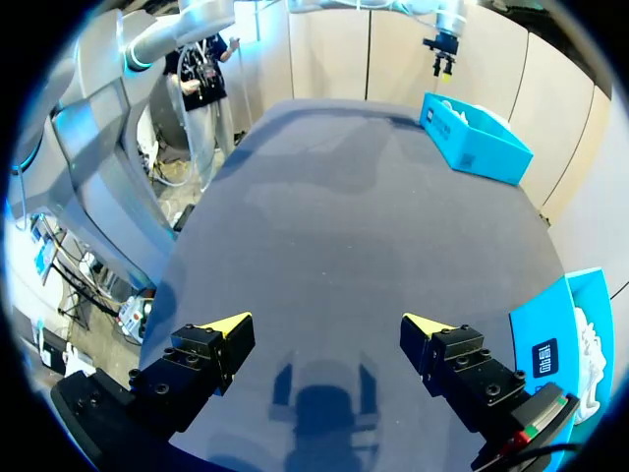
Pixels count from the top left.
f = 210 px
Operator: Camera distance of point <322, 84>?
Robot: 1.519m
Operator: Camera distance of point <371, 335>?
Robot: 0.252m
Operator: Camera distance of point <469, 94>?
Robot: 1.279m
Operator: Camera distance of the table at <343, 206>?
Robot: 0.389m
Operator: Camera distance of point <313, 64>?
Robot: 1.378m
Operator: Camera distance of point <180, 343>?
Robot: 0.064m
